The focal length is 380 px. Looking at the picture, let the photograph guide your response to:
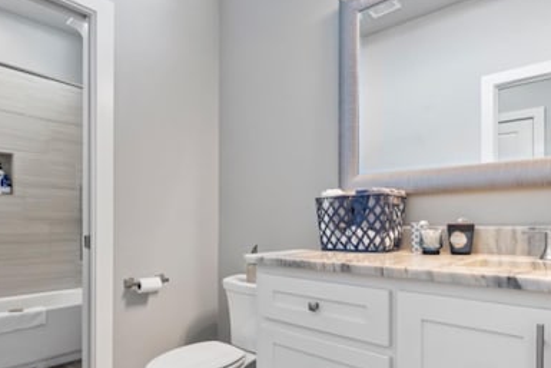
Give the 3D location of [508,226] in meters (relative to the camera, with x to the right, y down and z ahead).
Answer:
(0.78, 0.15, 1.25)

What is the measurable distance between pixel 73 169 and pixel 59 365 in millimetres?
1559

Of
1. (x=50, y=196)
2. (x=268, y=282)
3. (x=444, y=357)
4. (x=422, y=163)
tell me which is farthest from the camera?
(x=50, y=196)

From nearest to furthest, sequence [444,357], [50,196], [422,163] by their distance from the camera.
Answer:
[444,357] → [422,163] → [50,196]

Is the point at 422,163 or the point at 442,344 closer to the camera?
the point at 442,344

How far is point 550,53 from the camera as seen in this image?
1271mm

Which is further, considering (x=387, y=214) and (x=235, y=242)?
(x=235, y=242)

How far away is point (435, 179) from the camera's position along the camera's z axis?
56.3 inches

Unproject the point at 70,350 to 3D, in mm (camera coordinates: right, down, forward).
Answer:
(-1416, 1156, 2527)

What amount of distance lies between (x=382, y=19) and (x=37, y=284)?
2976 millimetres

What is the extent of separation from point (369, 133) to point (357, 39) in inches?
16.3

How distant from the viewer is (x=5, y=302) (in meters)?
2.67

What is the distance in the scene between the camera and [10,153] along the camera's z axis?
9.54 ft

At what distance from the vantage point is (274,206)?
1.99 metres

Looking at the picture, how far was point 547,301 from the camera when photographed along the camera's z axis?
75cm

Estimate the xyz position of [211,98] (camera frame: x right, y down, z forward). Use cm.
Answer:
(-38, -50, 234)

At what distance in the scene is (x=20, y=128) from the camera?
298 centimetres

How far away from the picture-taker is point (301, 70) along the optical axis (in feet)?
6.37

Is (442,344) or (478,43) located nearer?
(442,344)

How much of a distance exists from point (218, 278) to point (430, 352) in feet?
5.15

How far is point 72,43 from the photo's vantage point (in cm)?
328

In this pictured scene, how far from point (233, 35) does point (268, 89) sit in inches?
18.9

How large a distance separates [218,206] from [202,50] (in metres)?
0.91
